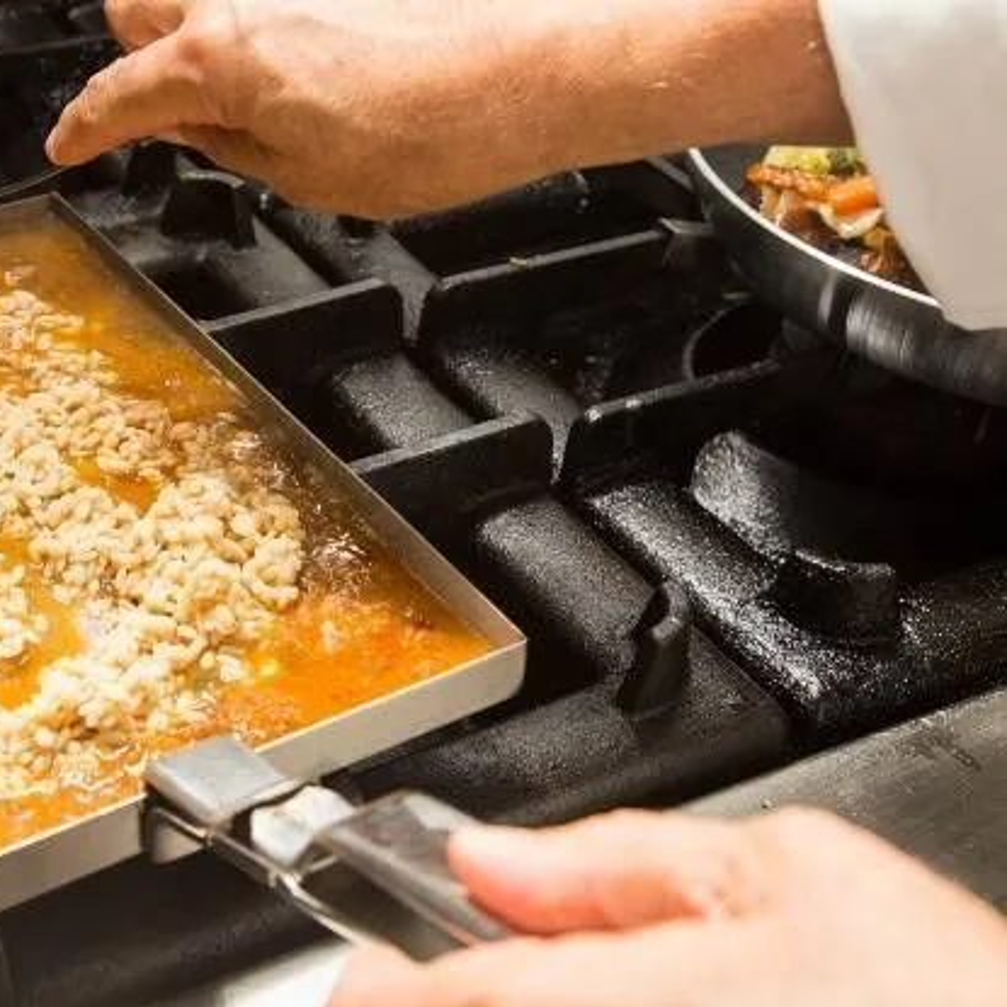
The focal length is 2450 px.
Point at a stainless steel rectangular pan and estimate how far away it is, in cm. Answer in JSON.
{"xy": [112, 823], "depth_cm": 83.7}
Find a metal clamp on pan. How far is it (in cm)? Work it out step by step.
Location: (321, 848)
Opposite edges: (146, 775), (501, 930)
Apparent span = sqrt((501 - 146)^2 + (930 - 775)^2) = 387 px
Real span: about 11.9 cm
Distance = focal length * real span / apparent span = 2450 * 11.9 / 387 = 75.3 cm
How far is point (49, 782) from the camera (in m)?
0.880
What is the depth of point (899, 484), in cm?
108.5
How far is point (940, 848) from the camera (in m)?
0.891
